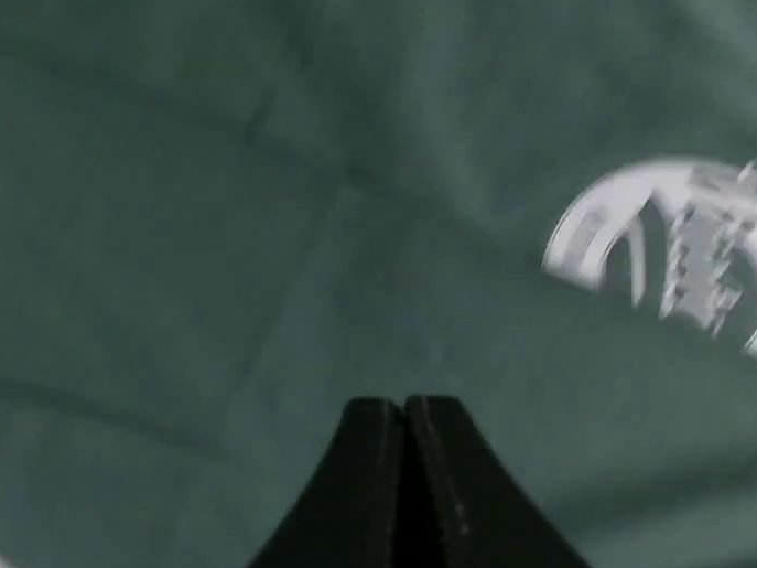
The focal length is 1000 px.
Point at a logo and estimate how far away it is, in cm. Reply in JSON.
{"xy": [684, 233], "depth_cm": 30.6}
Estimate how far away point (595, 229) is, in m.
0.309
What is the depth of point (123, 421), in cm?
31.2
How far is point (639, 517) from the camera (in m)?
0.286
